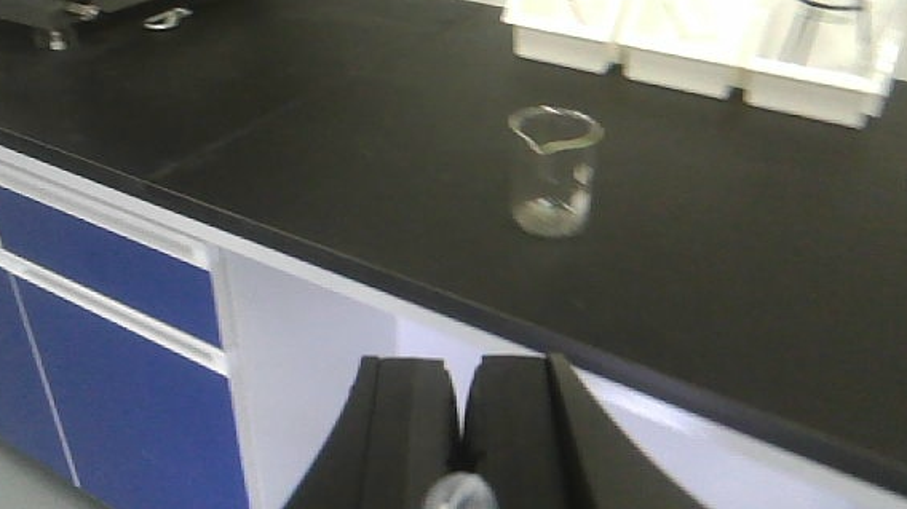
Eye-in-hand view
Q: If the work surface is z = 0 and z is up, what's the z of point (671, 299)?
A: Its height is 0.0 cm.
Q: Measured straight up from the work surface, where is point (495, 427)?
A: Its height is 32.2 cm.
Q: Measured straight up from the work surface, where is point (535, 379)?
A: Its height is 31.9 cm.
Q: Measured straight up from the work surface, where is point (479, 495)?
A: It's 32.6 cm up.
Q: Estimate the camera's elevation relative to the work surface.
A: The camera is at 39.9 cm.
